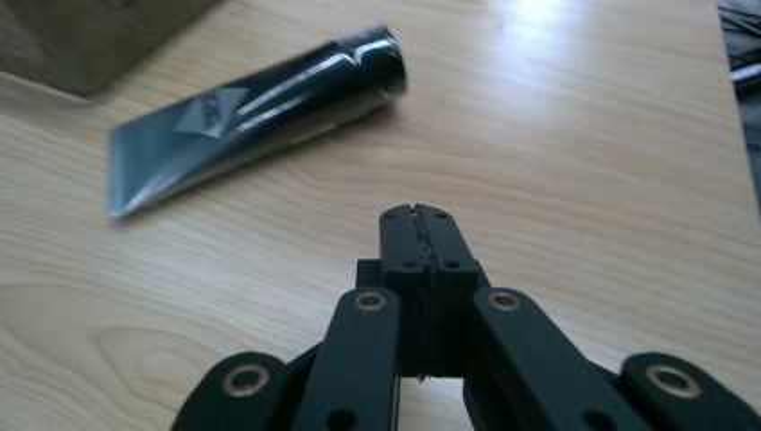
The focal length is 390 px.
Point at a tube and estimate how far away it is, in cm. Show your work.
Position in the image: (261, 108)
Edge pixels: (109, 176), (400, 54)
Span in pixels = √((400 − 109)² + (176 − 54)²) = 316 px
Physical span ≈ 14.1 cm
Distance = focal length × physical span / span in pixels = 390 × 14.1 / 316 = 17.4 cm
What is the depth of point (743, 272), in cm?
15.9
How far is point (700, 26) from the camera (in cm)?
26.0
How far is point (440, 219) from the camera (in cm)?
9.6
